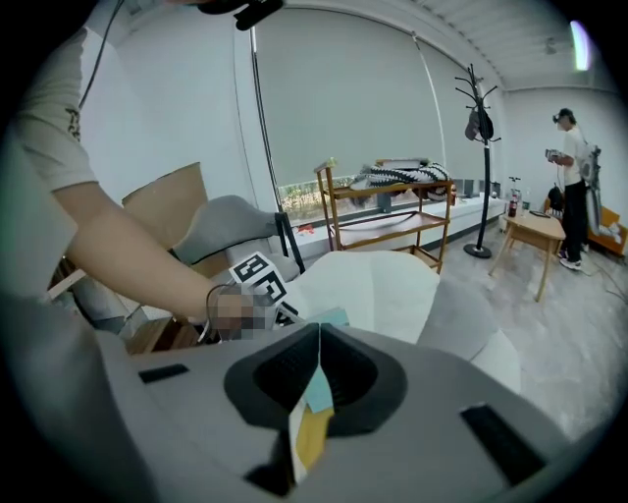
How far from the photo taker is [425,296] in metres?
0.410

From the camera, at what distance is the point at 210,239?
0.637 metres

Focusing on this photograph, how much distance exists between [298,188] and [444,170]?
89.3 centimetres

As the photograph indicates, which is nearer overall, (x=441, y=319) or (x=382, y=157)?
(x=441, y=319)

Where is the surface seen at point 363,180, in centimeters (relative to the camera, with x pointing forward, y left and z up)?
(68.7, -22.8, 36.4)

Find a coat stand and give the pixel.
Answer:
[482, 117]

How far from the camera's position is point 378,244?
100.7 cm

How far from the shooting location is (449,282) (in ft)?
1.299

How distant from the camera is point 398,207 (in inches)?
51.47

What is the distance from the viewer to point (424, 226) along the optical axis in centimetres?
66.0

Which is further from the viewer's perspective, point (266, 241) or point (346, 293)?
point (266, 241)

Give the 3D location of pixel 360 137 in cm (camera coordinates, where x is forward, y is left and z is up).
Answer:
(92.6, -31.7, 86.6)

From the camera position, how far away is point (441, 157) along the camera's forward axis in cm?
114.1

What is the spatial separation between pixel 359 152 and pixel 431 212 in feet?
2.693

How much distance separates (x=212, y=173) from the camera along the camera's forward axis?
2.128ft

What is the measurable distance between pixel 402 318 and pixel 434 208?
134.0cm

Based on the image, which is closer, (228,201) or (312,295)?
(312,295)

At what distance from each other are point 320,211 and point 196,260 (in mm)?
950
